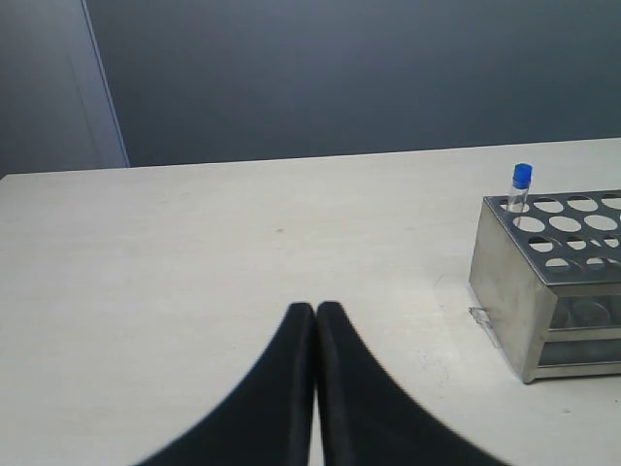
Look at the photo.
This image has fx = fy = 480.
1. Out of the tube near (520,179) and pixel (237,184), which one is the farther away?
pixel (237,184)
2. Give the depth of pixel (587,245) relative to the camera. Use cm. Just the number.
33.6
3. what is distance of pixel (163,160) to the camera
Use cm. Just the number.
102.1
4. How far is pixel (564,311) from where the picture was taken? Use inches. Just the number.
12.1
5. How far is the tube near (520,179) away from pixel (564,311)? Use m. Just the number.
0.109
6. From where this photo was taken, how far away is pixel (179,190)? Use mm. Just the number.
635
